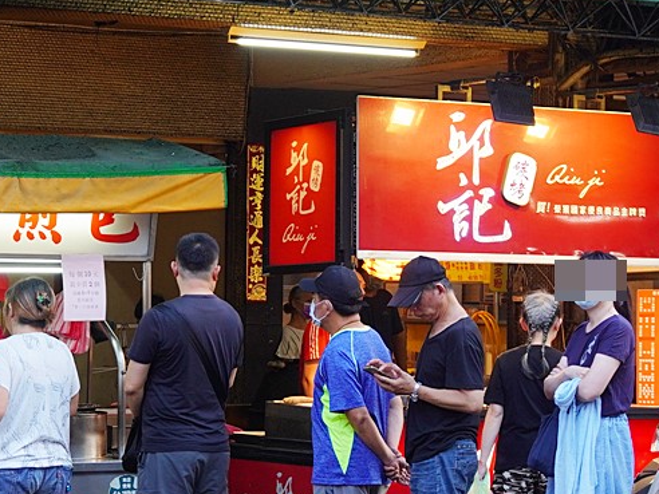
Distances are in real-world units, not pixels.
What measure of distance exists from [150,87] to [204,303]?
162 inches

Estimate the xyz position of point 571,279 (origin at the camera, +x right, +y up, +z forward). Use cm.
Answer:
(122, -17, 876)

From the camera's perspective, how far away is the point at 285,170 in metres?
11.5

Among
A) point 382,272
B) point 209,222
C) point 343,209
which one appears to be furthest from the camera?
point 209,222

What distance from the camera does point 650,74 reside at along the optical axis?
42.2 feet

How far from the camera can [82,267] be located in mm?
9680

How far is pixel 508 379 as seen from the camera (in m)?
9.87

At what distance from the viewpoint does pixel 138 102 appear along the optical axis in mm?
12144

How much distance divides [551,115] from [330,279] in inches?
152

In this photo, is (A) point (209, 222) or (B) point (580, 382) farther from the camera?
(A) point (209, 222)

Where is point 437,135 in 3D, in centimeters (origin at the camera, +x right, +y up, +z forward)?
(72, 74, 1150)

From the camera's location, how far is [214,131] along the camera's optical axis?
12.5 m

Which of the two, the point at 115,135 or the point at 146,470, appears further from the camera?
the point at 115,135

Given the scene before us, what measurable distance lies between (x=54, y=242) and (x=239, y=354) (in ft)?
5.93

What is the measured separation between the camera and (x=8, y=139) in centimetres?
995

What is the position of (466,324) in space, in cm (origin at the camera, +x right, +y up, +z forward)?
(68, -39, 856)

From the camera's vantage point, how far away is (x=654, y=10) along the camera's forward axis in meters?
11.8

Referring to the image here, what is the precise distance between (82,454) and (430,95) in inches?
302

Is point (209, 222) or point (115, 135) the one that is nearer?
point (115, 135)

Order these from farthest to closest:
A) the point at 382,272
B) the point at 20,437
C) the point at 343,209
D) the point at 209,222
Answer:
the point at 209,222, the point at 382,272, the point at 343,209, the point at 20,437

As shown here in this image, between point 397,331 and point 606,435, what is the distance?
18.2ft

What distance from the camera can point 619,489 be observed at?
8.46m

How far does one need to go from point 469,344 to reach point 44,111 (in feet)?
14.5
